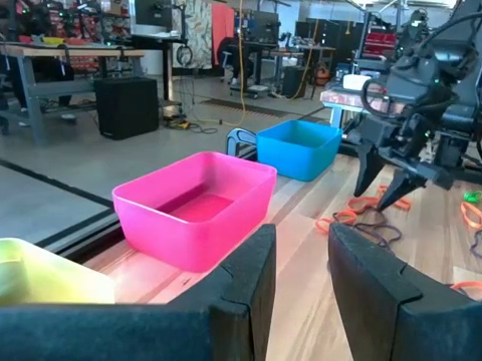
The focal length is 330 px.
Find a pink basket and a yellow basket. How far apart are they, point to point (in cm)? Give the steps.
Pink basket: pixel (190, 209), depth ≈ 45.6 cm
Yellow basket: pixel (9, 274), depth ≈ 25.1 cm
Offset in the image plane ≈ 9.5 cm
Depth offset = 45.6 - 25.1 = 20.5 cm
Total distance = √(offset in the image plane² + depth offset²) = √(9.5² + 20.5²) = 22.6 cm
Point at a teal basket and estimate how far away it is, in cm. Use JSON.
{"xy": [281, 146], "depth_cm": 57.9}
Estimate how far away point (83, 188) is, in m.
2.30
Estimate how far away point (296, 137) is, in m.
0.75
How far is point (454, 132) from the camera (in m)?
0.66
